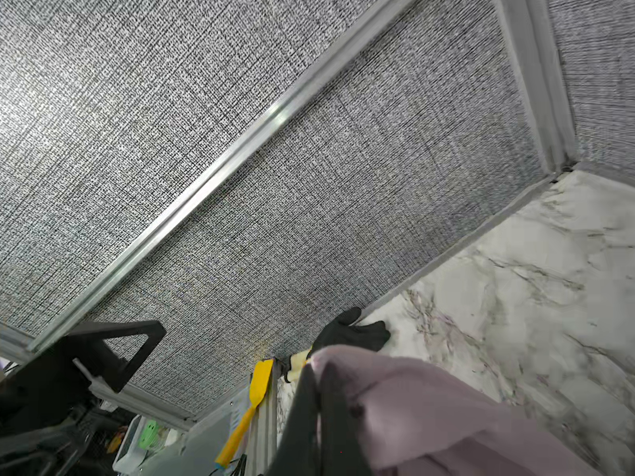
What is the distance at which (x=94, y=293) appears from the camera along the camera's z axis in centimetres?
50.1

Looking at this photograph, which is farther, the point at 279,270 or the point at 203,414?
the point at 203,414

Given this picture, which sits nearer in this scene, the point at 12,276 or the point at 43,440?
the point at 43,440

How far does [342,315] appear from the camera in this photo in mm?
583

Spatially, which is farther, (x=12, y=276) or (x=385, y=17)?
(x=12, y=276)

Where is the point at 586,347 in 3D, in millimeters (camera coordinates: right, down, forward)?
(314, 119, 308)

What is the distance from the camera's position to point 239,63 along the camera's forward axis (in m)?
0.383

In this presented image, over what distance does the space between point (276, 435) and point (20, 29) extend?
0.701 metres

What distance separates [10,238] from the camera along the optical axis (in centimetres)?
46.2

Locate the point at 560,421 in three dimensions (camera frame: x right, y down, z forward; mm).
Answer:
(263, 185, 289)

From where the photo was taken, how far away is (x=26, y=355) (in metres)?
0.540

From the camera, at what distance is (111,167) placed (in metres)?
0.430

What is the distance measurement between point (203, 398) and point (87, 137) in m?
0.618

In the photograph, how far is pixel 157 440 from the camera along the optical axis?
740 millimetres

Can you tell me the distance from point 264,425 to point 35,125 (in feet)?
2.015

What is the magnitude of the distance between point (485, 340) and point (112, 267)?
613 mm

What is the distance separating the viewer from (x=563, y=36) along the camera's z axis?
367 millimetres
